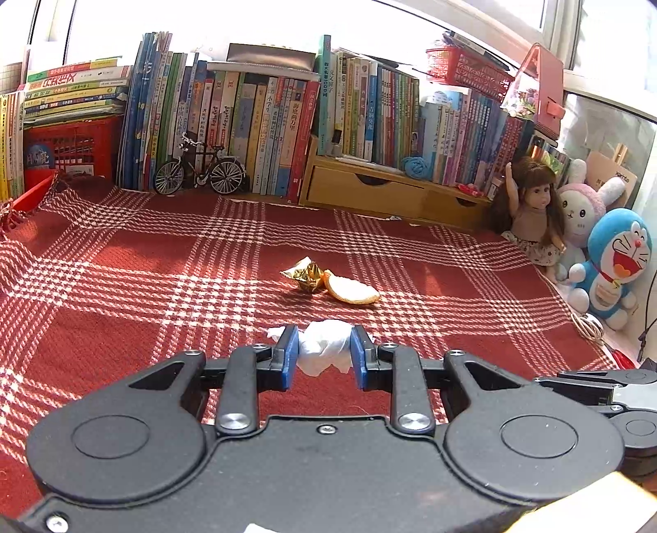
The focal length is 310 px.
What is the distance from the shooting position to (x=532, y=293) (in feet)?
1.517

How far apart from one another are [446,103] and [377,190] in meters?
0.250

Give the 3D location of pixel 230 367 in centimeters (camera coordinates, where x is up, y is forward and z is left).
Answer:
(-3.3, 8.5, 2.9)

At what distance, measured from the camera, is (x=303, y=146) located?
534mm

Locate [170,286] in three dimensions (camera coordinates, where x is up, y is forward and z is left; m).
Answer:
(-0.029, 0.287, 0.161)

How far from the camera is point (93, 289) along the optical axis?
0.246 m

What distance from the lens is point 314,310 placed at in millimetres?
312

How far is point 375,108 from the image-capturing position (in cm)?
57.4

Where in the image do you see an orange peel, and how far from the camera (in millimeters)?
(350,290), 341 millimeters

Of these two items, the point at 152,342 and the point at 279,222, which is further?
the point at 279,222

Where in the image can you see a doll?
[530, 213]

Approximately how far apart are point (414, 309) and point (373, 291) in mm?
58

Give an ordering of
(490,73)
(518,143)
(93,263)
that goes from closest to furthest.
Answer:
(93,263), (490,73), (518,143)

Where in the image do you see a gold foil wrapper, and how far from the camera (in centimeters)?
(304,274), 33.1 centimeters

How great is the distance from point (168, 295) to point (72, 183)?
329 millimetres

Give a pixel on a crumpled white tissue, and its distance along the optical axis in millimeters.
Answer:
(324, 347), 139 millimeters

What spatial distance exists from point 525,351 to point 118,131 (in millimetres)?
728

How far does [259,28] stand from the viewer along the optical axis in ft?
1.786

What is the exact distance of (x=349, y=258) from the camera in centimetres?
42.9

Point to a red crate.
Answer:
(70,148)

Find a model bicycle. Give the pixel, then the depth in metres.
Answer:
(199, 169), 0.517 metres

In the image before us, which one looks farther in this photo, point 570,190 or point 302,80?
point 570,190

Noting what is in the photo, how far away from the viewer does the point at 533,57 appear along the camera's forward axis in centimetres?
54.5
